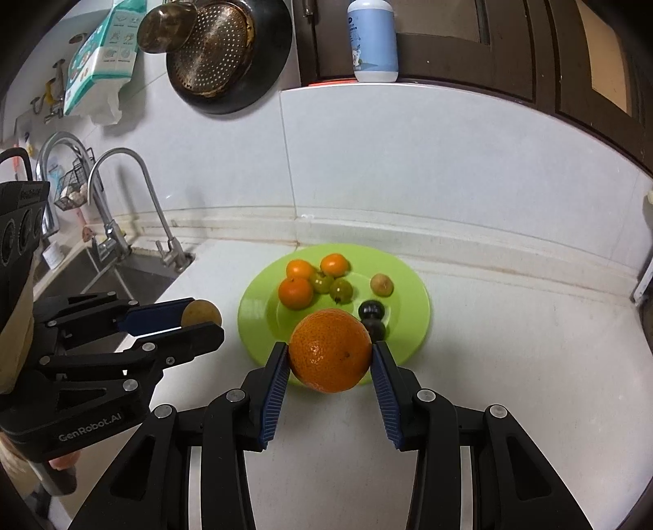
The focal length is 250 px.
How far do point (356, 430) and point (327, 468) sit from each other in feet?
0.14

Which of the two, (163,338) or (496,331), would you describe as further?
(496,331)

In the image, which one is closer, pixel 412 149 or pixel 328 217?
pixel 412 149

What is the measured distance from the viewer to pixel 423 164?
0.28m

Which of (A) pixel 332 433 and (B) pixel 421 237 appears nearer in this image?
(A) pixel 332 433

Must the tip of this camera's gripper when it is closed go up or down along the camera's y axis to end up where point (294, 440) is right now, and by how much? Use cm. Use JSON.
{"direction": "down", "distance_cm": 9.9}

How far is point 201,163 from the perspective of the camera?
1.220ft

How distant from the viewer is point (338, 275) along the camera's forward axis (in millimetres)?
319

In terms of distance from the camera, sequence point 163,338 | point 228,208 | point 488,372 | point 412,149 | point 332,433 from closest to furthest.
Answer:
point 163,338 < point 332,433 < point 488,372 < point 412,149 < point 228,208

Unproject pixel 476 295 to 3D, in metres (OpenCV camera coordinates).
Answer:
(0.193, 0.020, 0.291)

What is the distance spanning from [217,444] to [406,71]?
1.365ft

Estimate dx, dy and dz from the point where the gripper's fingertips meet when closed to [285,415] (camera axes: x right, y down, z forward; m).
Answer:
(-0.041, 0.084, 0.070)

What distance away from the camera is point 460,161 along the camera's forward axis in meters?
0.26

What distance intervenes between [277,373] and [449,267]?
0.32 metres

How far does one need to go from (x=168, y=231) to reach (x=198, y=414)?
0.41 metres

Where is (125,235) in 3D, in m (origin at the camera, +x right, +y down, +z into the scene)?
(-0.620, -0.138, 0.567)

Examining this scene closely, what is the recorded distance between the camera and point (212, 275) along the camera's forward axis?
36.8 cm

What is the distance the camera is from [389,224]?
352mm

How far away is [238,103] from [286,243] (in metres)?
0.24

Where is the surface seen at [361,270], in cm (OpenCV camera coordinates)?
(4.2, -1.3, 33.1)

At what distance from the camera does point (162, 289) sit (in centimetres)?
36.8

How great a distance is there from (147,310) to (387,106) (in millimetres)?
319

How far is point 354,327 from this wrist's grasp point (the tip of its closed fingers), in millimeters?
24

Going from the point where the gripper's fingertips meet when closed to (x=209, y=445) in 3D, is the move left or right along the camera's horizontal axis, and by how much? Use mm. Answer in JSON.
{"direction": "left", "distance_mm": 34}

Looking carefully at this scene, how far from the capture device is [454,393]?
0.20 meters

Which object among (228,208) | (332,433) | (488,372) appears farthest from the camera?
(228,208)

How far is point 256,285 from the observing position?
0.31 m
